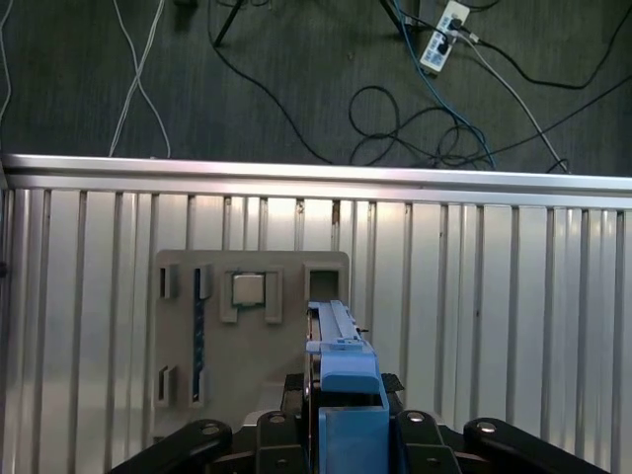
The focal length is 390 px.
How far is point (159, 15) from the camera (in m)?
1.29
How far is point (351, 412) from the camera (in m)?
0.12
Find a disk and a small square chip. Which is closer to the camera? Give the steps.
Disk: pixel (338, 341), depth ≈ 15.1 cm
Small square chip: pixel (248, 288), depth ≈ 41.2 cm
Depths: 15.1 < 41.2
Closer to the camera: disk
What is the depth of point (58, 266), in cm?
42.9
